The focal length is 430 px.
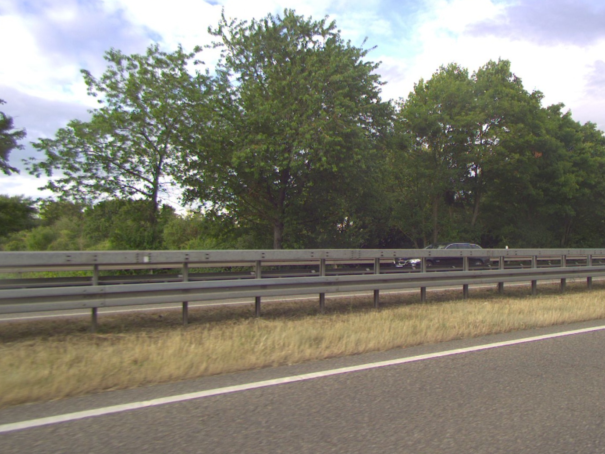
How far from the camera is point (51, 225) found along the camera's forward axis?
6614 centimetres

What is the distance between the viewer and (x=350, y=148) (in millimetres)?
18329

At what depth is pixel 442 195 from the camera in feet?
109

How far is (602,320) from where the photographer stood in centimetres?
688

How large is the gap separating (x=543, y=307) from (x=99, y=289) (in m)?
7.62

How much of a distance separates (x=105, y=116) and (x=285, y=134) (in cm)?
694

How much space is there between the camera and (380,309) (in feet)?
27.3

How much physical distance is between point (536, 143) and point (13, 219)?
2737 cm

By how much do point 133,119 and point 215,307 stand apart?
11358 millimetres

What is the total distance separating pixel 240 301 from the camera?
9.16 metres

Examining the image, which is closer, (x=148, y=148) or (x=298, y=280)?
(x=298, y=280)

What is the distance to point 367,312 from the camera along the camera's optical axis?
25.5ft

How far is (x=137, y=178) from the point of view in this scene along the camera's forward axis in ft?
63.5

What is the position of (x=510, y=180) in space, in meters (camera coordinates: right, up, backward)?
(14.89, 3.17, -29.76)

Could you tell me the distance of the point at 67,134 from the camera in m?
18.1

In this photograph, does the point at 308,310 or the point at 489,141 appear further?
the point at 489,141

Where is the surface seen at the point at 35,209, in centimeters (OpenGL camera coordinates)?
(-1085, 69, -1874)

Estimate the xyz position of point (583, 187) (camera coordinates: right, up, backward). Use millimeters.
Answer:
(19381, 2596, -28191)

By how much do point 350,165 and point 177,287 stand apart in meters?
12.9

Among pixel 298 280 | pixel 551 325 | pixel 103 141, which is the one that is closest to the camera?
pixel 551 325

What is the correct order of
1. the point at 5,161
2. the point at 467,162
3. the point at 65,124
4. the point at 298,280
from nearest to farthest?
the point at 298,280, the point at 65,124, the point at 5,161, the point at 467,162

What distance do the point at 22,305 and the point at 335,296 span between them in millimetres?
5734

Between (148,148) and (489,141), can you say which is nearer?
(148,148)
